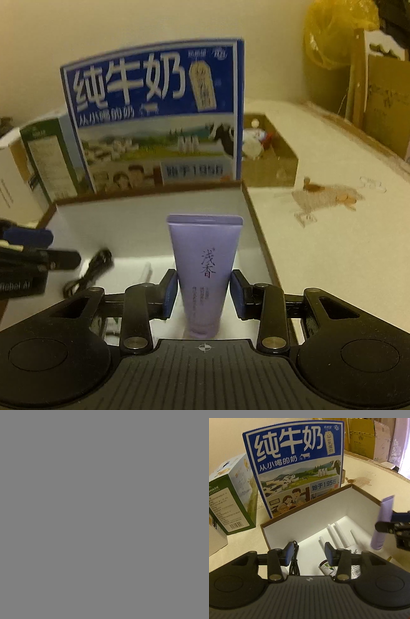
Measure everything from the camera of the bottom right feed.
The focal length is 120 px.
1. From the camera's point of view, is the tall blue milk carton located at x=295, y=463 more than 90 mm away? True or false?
true
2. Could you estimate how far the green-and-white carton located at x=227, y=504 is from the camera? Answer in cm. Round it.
26 cm
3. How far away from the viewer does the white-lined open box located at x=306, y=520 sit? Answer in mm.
264 mm
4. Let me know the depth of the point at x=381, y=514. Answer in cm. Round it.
16 cm
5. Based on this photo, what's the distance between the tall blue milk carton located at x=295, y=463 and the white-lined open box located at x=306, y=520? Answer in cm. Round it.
13 cm
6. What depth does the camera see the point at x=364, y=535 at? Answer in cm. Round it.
30 cm
